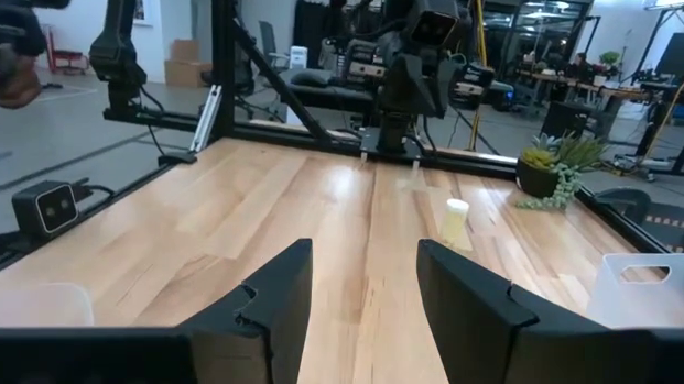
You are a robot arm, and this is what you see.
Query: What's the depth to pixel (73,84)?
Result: 4523 millimetres
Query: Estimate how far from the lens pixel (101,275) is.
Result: 333 millimetres
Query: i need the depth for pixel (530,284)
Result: 410 millimetres
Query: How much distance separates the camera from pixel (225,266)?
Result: 369 millimetres
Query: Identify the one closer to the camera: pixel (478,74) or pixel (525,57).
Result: Pixel (478,74)
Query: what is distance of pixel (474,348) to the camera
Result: 73 millimetres
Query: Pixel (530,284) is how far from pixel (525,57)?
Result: 4876 millimetres
